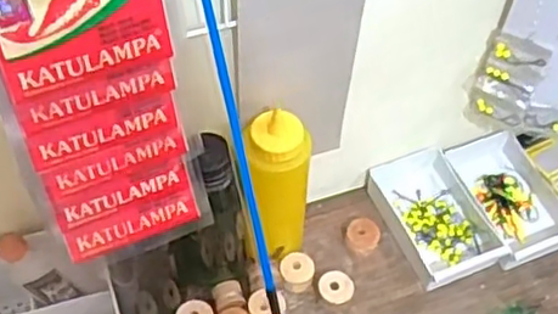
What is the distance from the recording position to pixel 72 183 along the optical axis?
50.8 cm

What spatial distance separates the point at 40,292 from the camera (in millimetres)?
652

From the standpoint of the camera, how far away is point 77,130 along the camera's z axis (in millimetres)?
479

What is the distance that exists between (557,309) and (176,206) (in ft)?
1.289

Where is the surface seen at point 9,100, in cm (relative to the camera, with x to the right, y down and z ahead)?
(-16.2, -3.4, 44.7)

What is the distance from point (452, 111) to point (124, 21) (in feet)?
1.325

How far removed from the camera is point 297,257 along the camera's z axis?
71.4cm

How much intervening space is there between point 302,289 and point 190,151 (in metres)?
0.233

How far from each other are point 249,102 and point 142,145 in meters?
0.126

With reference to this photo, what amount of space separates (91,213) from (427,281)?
0.345m

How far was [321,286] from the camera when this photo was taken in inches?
27.60

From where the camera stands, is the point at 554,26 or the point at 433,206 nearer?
the point at 554,26

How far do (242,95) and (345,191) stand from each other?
22.7 cm

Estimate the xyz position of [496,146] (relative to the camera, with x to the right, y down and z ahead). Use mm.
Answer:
(237, -11, 811)

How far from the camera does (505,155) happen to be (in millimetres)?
807

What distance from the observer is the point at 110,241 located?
55.2 cm

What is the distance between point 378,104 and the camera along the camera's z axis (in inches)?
28.69

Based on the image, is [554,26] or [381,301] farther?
[381,301]

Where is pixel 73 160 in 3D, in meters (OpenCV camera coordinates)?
(-0.137, 0.002, 0.494)

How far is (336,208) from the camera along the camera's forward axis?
772 mm

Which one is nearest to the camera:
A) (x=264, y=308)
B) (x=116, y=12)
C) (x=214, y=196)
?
(x=116, y=12)

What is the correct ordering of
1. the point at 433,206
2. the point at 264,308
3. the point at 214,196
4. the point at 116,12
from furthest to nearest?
the point at 433,206, the point at 264,308, the point at 214,196, the point at 116,12

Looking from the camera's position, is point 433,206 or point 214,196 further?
point 433,206
